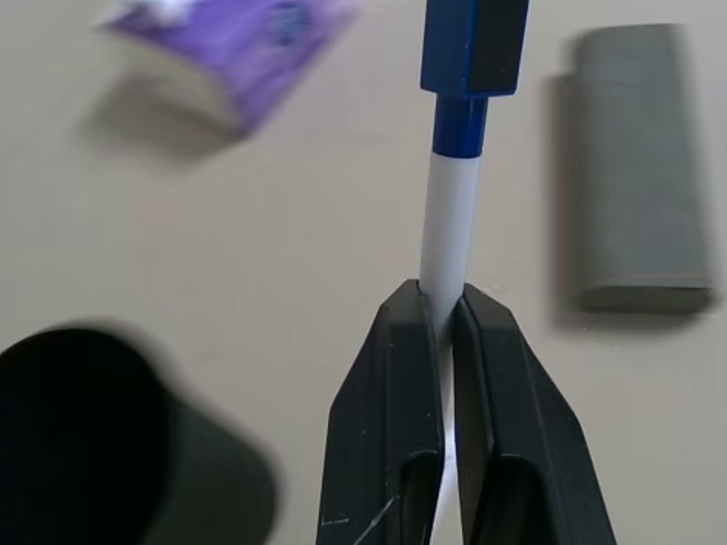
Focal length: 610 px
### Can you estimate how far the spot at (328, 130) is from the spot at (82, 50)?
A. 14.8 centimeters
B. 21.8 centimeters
B

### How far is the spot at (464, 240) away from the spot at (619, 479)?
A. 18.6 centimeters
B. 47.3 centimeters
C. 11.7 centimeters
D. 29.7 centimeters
A

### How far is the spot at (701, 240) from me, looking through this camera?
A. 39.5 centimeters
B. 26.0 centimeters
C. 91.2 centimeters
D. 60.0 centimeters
B

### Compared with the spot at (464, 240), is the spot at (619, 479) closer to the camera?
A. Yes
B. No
B

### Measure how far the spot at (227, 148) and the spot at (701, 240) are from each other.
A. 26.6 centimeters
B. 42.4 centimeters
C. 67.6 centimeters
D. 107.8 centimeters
A

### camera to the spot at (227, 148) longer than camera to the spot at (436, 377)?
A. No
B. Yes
B

